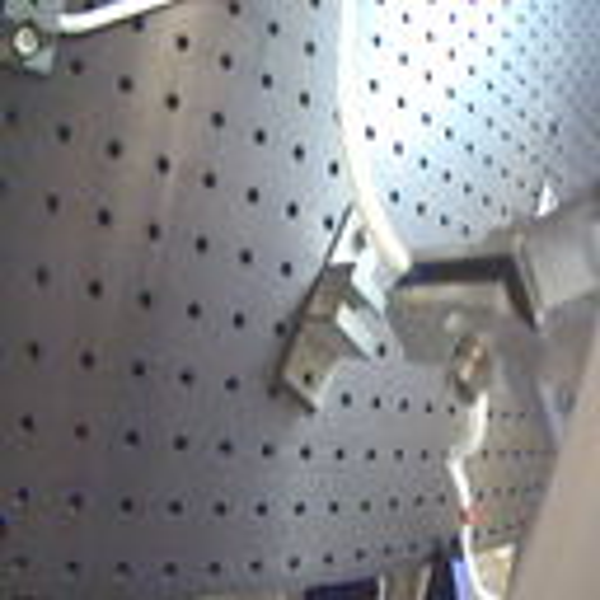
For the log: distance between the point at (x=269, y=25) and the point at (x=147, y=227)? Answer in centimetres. The distance is about 11.1 centimetres.
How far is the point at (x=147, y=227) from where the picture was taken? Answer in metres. The depth is 0.221 metres.
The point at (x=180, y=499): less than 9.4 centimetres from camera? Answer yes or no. no
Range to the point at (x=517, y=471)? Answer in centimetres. About 39.0 centimetres from the camera.
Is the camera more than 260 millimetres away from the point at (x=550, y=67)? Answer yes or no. yes
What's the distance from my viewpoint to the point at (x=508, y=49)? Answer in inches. Around 15.2 inches.
